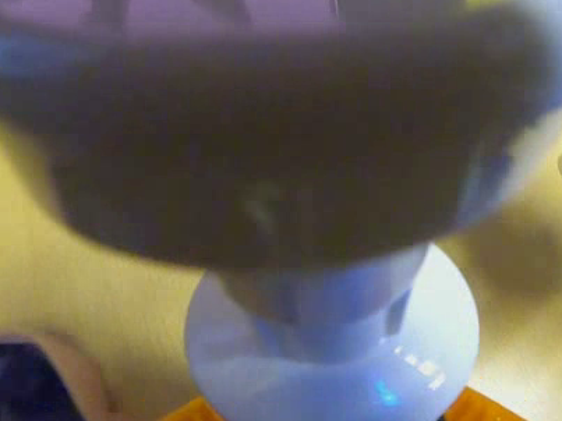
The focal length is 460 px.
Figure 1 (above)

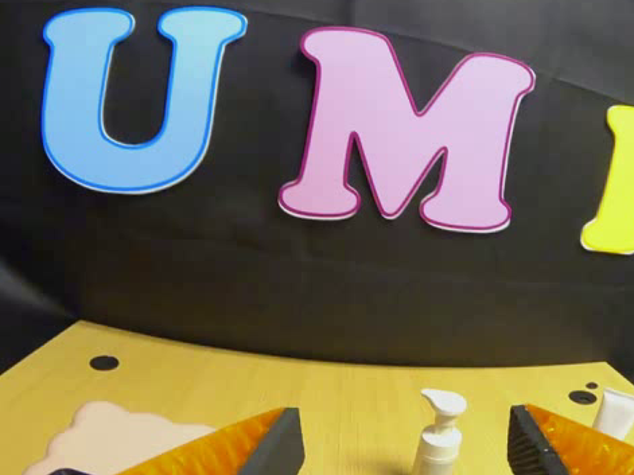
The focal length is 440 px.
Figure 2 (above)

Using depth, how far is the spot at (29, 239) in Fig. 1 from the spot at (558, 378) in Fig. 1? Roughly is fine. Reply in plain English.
Straight-line distance, the spot at (29, 239) in Fig. 1 to the spot at (558, 378) in Fig. 1: 17 inches.
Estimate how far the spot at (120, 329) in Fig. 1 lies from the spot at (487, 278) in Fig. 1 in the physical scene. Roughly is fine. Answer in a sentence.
The estimated distance from the spot at (120, 329) in Fig. 1 to the spot at (487, 278) in Fig. 1 is 11 inches.
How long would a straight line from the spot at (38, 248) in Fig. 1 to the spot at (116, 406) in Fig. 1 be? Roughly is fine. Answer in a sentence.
distance from the spot at (38, 248) in Fig. 1 to the spot at (116, 406) in Fig. 1 is roughly 6 inches
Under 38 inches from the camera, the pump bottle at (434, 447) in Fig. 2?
yes
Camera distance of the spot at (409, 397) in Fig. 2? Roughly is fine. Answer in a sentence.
In camera coordinates, the spot at (409, 397) in Fig. 2 has a depth of 27 inches.
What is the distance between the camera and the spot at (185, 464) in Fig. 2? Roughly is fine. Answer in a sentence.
The estimated depth of the spot at (185, 464) in Fig. 2 from the camera is 4 inches.
